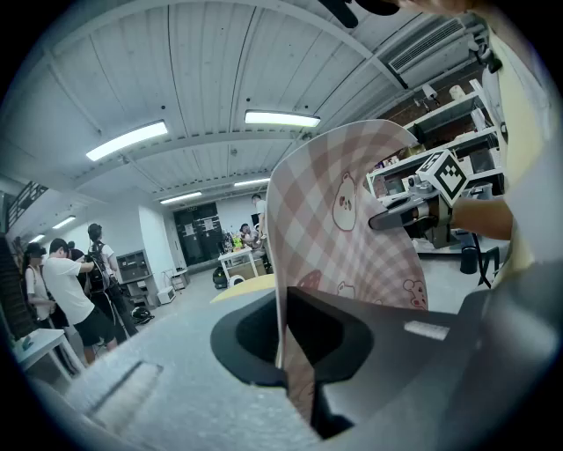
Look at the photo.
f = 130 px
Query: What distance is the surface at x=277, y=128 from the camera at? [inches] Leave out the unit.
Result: 85.9
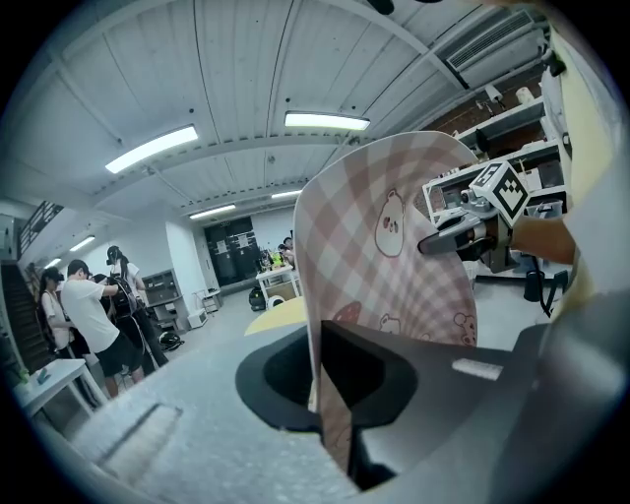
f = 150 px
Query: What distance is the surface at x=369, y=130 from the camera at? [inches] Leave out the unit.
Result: 88.0
